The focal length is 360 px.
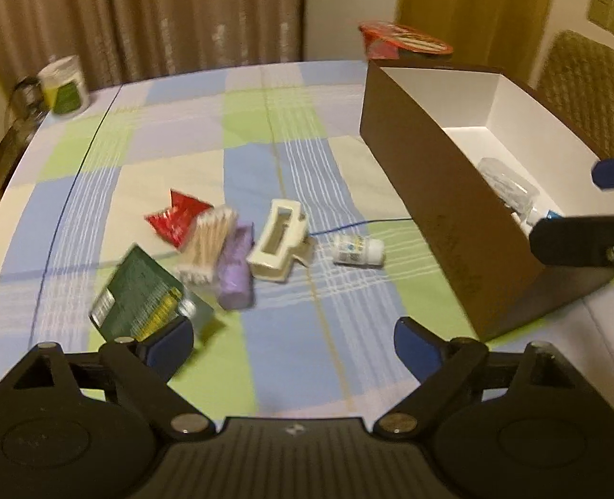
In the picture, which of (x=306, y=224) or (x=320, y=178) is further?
(x=320, y=178)

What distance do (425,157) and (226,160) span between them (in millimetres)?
248

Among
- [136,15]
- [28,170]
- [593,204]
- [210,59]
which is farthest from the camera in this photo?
[210,59]

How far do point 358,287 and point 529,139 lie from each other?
1.190ft

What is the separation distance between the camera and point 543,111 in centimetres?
39.3

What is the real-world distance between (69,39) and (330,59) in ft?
3.633

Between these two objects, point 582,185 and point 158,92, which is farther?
point 158,92

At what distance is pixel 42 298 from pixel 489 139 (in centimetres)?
65.1

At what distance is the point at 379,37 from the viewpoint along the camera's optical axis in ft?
1.807

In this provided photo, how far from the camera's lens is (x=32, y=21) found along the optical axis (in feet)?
2.949

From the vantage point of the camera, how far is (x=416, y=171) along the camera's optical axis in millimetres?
355

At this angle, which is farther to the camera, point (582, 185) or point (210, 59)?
point (210, 59)

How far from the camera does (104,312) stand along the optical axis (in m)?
0.283

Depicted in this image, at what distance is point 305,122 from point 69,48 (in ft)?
4.377

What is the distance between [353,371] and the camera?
273mm

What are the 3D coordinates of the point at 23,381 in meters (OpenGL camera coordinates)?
(-0.069, -0.034, -0.062)

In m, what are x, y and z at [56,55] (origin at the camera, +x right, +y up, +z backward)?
(-1.069, 0.824, -1.065)

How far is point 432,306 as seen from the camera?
0.314 meters

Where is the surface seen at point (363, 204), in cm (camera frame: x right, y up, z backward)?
(6.4, 5.0, -39.7)

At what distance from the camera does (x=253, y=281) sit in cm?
32.5

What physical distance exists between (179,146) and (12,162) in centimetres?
99.2

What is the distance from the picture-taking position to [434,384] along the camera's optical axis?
0.073 metres

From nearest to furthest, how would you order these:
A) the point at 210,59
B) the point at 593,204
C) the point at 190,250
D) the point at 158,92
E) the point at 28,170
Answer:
the point at 190,250 → the point at 593,204 → the point at 28,170 → the point at 158,92 → the point at 210,59
